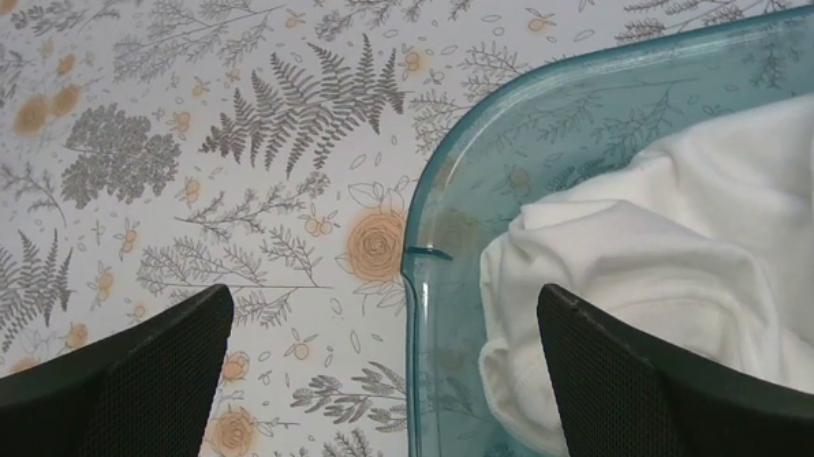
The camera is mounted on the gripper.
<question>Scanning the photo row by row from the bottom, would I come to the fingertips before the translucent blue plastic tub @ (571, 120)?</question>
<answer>Yes.</answer>
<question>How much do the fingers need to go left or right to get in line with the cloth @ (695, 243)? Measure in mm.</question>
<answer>Right by 114 mm.</answer>
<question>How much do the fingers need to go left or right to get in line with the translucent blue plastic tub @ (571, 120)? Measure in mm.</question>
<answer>Right by 102 mm.</answer>
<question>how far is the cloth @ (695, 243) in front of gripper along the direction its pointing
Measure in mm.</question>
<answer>~41 mm.</answer>
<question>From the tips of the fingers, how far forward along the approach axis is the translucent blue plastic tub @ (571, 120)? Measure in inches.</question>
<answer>~6.1 in.</answer>
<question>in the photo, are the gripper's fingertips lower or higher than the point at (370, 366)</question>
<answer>Higher.</answer>
